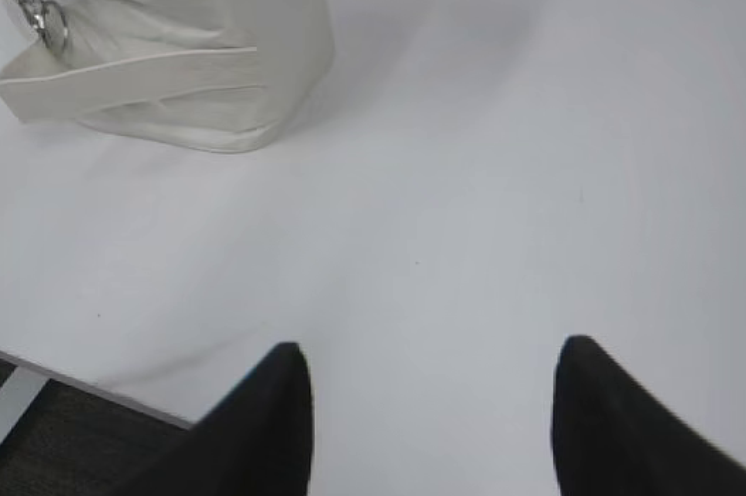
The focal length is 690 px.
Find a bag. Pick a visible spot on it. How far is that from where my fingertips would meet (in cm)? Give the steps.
Where the fingertips would meet: at (434, 396), depth ~ 12.1 cm
Bag: at (187, 41), depth ~ 36.8 cm
Ahead = object depth - fingertip depth = 36.8 - 12.1 = 24.7 cm
Right of the fingertips ~ -13.2 cm
Down from the fingertips ~ -13.5 cm
Total distance = sqrt(ahead**2 + right**2 + down**2) = sqrt(24.7**2 + (-13.2)**2 + (-13.5)**2) = 31.1 cm
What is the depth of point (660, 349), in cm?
34.7
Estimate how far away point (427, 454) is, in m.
0.317
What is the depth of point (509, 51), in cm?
49.5
